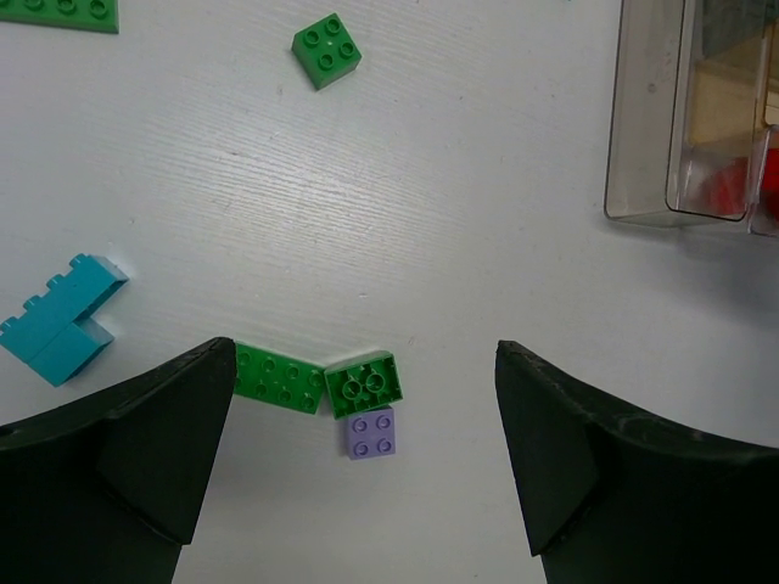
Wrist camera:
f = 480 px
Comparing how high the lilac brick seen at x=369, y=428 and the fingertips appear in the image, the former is lower.
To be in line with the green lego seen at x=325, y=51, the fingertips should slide 3.1 centimeters left.
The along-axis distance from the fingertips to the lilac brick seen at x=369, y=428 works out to 5.1 centimeters.
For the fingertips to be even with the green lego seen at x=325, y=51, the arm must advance 22.6 centimeters.
